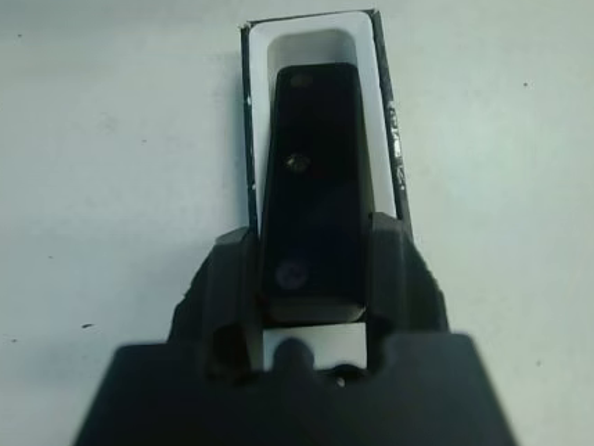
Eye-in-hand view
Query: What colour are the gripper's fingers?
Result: The gripper's fingers are black.
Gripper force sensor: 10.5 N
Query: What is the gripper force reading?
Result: The gripper force reading is 10.5 N.
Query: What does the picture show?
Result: A dark gripper holds a glossy black rectangular object at an open box with a white lining, on a pale surface.
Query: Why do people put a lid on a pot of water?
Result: A lid traps heat, so the water boils sooner.
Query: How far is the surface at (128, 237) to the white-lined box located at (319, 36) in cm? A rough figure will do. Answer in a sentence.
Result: A straight line from the surface at (128, 237) to the white-lined box located at (319, 36) would be 10 centimeters long.
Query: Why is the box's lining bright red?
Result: It isn't red; it's white.
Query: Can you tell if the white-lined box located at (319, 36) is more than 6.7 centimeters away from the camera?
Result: Yes
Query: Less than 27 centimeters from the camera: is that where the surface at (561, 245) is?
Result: Yes
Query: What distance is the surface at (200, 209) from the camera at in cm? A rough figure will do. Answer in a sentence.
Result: The distance from the camera to the surface at (200, 209) is 15 centimeters.
